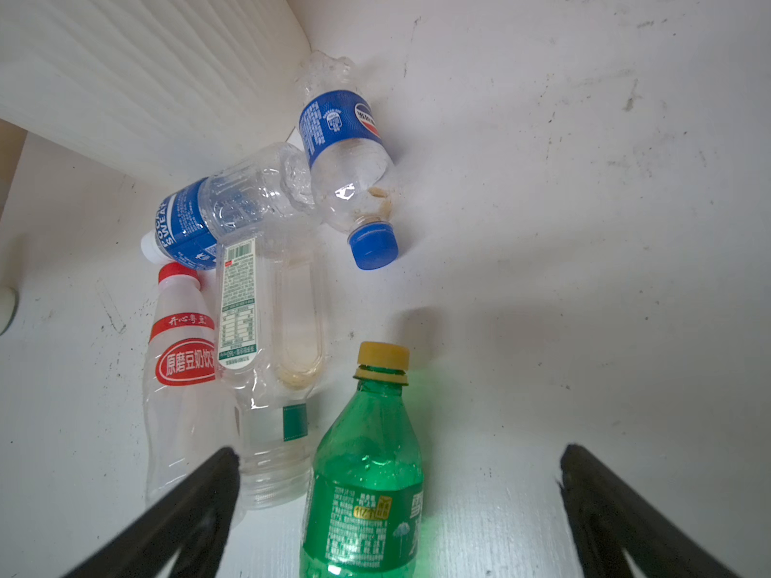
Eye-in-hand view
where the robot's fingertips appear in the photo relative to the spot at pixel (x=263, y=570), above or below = Above.
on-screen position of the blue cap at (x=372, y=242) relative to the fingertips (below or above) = Above.
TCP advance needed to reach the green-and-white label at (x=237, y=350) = 102 mm.
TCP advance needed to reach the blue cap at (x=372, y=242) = 137 mm.
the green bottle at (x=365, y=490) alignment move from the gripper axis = Left: 15 mm, down: 59 mm.
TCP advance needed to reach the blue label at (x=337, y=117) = 182 mm.
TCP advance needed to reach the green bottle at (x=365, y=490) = 32 mm.
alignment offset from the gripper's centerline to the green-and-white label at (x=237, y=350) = Left: 102 mm, down: 39 mm.
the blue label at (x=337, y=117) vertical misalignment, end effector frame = Up: 84 mm.
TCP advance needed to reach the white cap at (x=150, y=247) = 202 mm.
